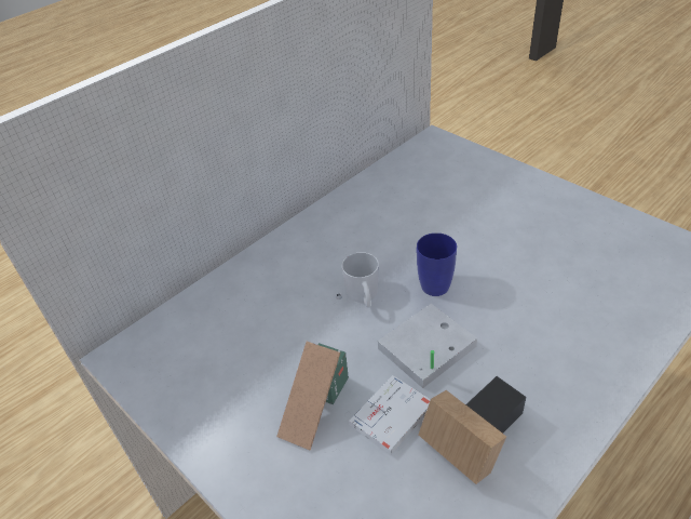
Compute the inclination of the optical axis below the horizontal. 43 degrees
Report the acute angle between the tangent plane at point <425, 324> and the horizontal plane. 0 degrees
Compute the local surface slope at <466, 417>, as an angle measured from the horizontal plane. 21 degrees
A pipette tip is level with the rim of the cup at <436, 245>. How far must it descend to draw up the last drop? 4.4in
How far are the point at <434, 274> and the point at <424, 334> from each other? 4.9in
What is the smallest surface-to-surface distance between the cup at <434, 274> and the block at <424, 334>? 1.5in
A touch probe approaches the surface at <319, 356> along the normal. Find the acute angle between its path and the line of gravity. 39 degrees
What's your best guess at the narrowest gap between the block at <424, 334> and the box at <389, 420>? 0.7in
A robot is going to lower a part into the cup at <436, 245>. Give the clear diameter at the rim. 3.0in
